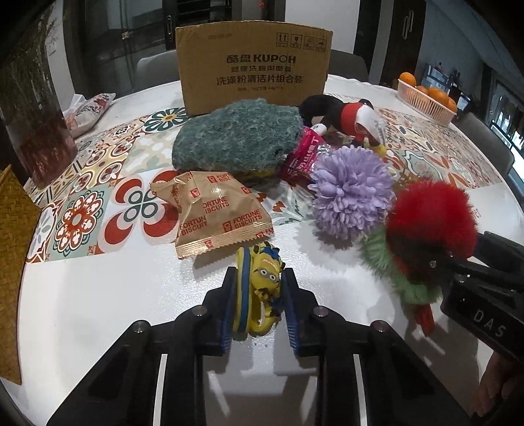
**Question:** A box must be placed so both the purple flower ball and the yellow minion toy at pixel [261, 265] are to its right in the image. Which one should it sit just beside, the purple flower ball or the yellow minion toy?
**Answer:** the yellow minion toy

**Question:** Working leftmost-first in the camera view, which should be grasped before the other, the purple flower ball or the yellow minion toy?
**Answer:** the yellow minion toy

